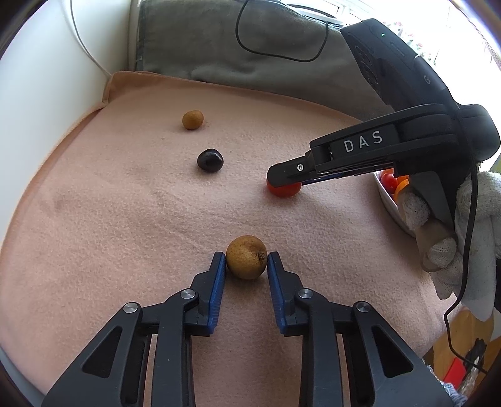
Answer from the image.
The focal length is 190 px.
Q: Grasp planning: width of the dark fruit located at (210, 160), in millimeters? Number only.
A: 24
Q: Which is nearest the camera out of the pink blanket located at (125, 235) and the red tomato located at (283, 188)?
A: pink blanket
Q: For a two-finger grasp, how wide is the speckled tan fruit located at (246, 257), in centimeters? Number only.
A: 2.5
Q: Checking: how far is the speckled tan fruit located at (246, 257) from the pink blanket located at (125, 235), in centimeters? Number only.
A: 9.0
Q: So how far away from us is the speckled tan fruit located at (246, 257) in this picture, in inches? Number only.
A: 4.3
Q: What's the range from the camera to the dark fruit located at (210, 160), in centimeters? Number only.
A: 17.1
